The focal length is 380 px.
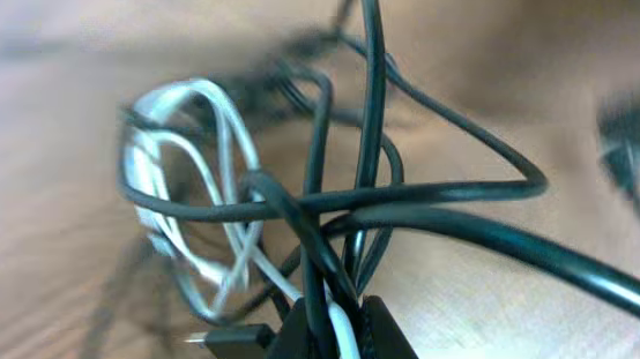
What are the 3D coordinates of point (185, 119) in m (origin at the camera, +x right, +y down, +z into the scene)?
(-0.085, -0.038, 0.244)

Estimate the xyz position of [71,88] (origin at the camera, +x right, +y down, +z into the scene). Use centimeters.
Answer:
(-16.8, -6.2, 26.2)

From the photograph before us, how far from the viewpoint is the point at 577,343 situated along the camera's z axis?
0.591 feet

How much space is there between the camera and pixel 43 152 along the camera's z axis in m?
0.250

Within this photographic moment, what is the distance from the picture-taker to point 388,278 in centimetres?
20.1

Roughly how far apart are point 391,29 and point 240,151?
12.6 cm

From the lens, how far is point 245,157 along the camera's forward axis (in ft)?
0.757

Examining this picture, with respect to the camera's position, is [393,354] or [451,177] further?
[451,177]

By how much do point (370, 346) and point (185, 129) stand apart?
208 mm

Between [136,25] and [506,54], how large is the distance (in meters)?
0.250

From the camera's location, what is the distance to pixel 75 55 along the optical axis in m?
0.269

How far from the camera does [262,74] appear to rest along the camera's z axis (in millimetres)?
247

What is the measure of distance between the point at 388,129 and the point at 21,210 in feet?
0.760

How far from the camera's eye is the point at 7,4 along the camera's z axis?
29.1cm

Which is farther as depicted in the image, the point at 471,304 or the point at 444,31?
the point at 444,31

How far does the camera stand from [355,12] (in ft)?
0.828

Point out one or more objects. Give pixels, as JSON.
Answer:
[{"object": "small black plug", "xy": [235, 343]}, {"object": "white cord", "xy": [207, 173]}]

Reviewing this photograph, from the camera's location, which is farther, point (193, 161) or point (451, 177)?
point (193, 161)
